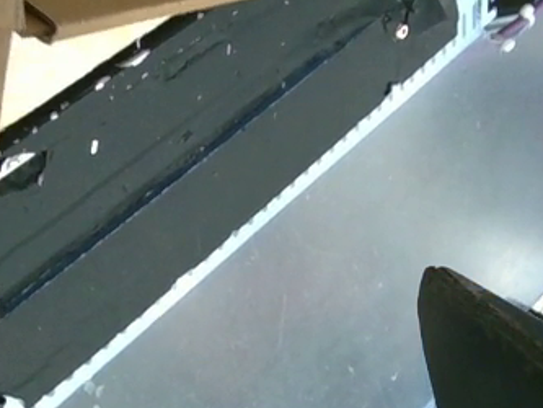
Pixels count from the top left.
Measured from the camera, the spot at (351,196) is 0.435 m away.
From the viewpoint of this photo, the spot at (116,312) is 0.324 m away.
The spot at (132,110) sits 0.291 m from the camera.
In this photo, of the spot at (266,152) and the spot at (77,193), the one closer to the camera is the spot at (77,193).
From where the picture was taken, the spot at (38,366) is about 0.301 m away.
The spot at (31,115) lies at roughly 0.261 m from the camera.
